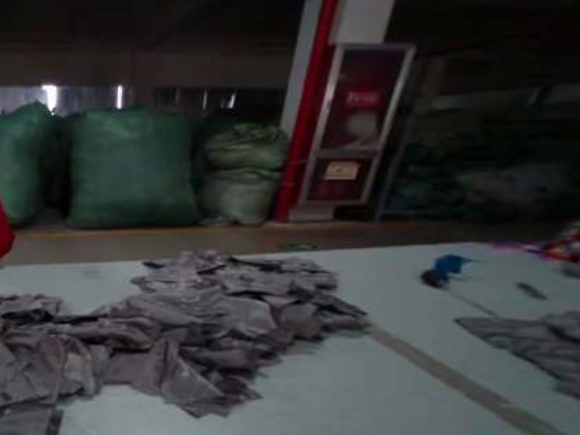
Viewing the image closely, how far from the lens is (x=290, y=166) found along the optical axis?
564.5cm

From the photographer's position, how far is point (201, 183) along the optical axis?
5.461 metres

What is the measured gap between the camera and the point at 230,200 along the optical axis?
17.570 ft

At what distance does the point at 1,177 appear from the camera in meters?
3.827

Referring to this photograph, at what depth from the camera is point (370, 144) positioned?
6.313 m

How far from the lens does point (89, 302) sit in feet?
2.788

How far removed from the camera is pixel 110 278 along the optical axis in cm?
101.9
